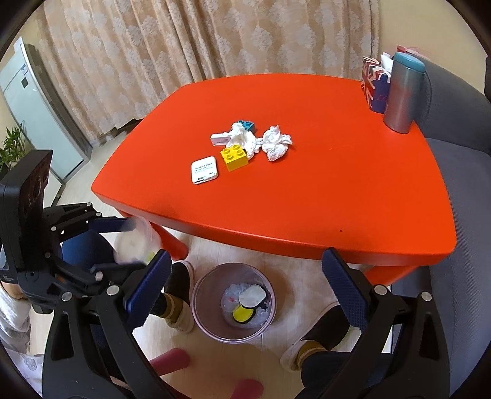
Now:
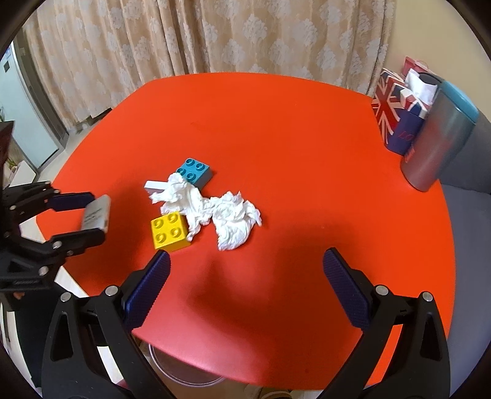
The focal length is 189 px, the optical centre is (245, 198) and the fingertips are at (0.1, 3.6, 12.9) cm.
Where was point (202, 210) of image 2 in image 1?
[254, 142]
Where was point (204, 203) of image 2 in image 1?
[255, 139]
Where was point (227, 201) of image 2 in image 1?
[270, 131]
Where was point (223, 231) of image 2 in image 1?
[269, 148]
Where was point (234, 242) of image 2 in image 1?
[277, 153]
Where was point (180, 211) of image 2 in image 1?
[240, 145]
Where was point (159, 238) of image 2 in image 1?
[228, 157]
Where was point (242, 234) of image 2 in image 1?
[282, 149]
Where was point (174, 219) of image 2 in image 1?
[237, 147]
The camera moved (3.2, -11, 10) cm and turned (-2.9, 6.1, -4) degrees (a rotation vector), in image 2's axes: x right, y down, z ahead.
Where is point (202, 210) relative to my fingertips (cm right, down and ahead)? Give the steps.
In image 1: (254, 142)
Lens distortion: small
With the camera's turn undone = (254, 142) rotated by (2.9, -6.1, 4) degrees = (238, 132)
Parallax in y = 132 − 210 = -78 px
Pixels from centre = 132 − 198 = -66 px
Depth = (focal length × move down − pixels from centre × move ahead) ÷ parallax = (189 × (-11) − (-66) × 10) ÷ (-78) = (-2079 − (-660)) ÷ (-78) = -1419 ÷ (-78) = 18.2 cm
Right of the camera = (x − centre x) × depth ÷ focal length = (202 − 245) × 18.2 ÷ 189 = -4.1 cm
Down from the camera = (y − centre y) × depth ÷ focal length = (210 − 198) × 18.2 ÷ 189 = 1.2 cm
From the fingertips = (right, down, depth) − fingertips = (-4.1, 1.2, 18.2) − (0.1, 3.6, 12.9) = (-4.2, -2.4, 5.3) cm
Between the fingers? no
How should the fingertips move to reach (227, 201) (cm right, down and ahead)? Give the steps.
In image 1: (270, 131)
Lens distortion: small
With the camera's turn undone = (270, 131) rotated by (2.9, -6.1, 4) degrees = (255, 122)
Parallax in y = 122 − 201 = -79 px
Pixels from centre = 122 − 198 = -76 px
Depth = (focal length × move down − pixels from centre × move ahead) ÷ parallax = (189 × (-11) − (-76) × 10) ÷ (-79) = (-2079 − (-760)) ÷ (-79) = -1319 ÷ (-79) = 16.7 cm
Right of the camera = (x − centre x) × depth ÷ focal length = (227 − 245) × 16.7 ÷ 189 = -1.6 cm
Down from the camera = (y − centre y) × depth ÷ focal length = (201 − 198) × 16.7 ÷ 189 = 0.3 cm
From the fingertips = (right, down, depth) − fingertips = (-1.6, 0.3, 16.7) − (0.1, 3.6, 12.9) = (-1.7, -3.3, 3.8) cm
Between the fingers? no
